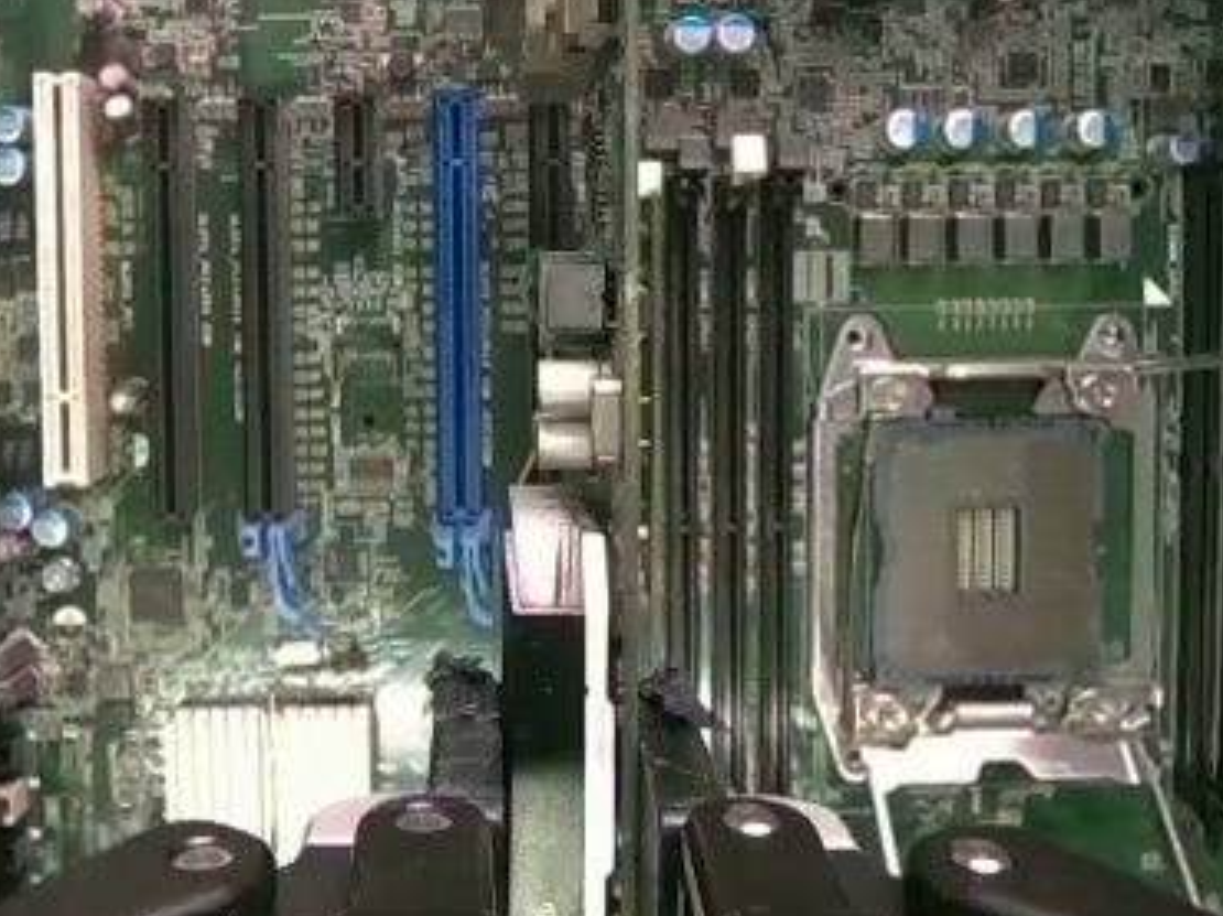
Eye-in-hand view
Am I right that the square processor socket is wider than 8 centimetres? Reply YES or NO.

NO

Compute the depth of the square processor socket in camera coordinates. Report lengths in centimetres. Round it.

29 centimetres or so.

